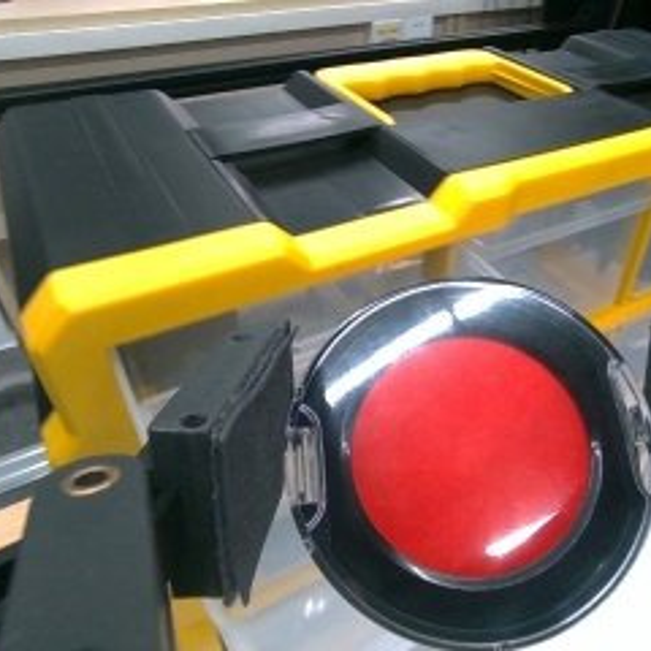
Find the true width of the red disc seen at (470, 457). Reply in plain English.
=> Something like 3.3 centimeters.
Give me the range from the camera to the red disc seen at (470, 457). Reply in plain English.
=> Around 8.0 centimeters.
